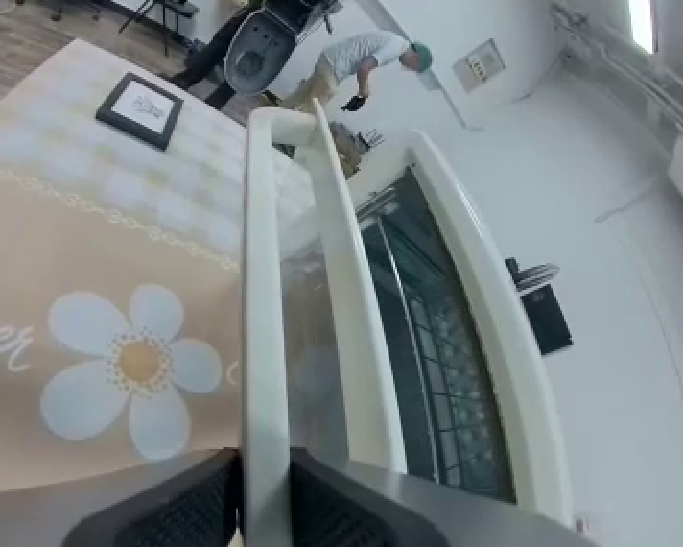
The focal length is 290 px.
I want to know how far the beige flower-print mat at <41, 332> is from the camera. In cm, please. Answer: I'd estimate 15.3 centimeters.
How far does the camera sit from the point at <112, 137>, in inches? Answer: Depth: 11.7 inches.
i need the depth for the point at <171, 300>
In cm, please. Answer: Around 27.3 centimeters.
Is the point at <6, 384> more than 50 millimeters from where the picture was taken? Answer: yes
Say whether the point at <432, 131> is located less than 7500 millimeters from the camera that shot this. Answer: yes
